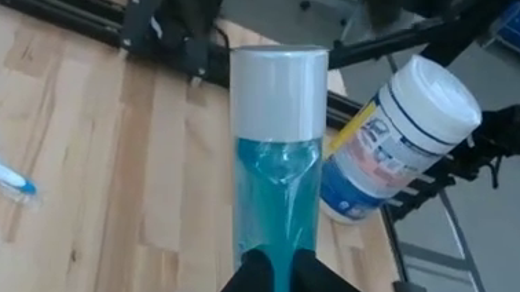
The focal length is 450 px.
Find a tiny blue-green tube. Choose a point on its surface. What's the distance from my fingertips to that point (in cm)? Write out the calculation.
Where the fingertips would meet: pixel (282, 271), depth ~ 11.0 cm
Tiny blue-green tube: pixel (279, 72), depth ~ 9.9 cm
Ahead = object depth - fingertip depth = 9.9 - 11.0 = -1.1 cm
Right of the fingertips ~ -0.1 cm
Down from the fingertips ~ -4.6 cm
Total distance = sqrt(ahead**2 + right**2 + down**2) = sqrt((-1.1)**2 + (-0.1)**2 + (-4.6)**2) = 4.7 cm
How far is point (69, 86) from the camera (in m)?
0.527
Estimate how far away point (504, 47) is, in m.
4.813
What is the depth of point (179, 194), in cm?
51.2
